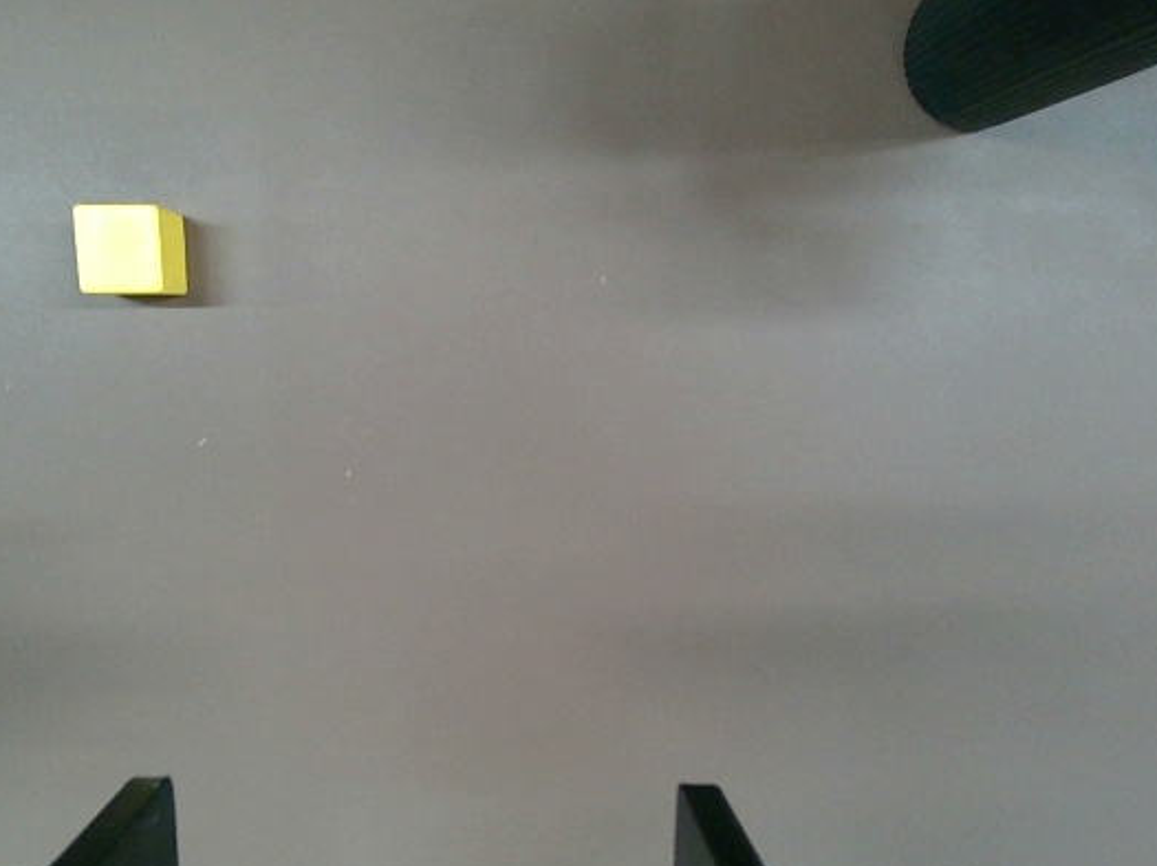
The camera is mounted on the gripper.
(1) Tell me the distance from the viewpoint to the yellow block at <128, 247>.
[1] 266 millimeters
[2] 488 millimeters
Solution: 2
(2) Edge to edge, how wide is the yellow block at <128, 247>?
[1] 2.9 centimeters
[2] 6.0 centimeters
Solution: 2
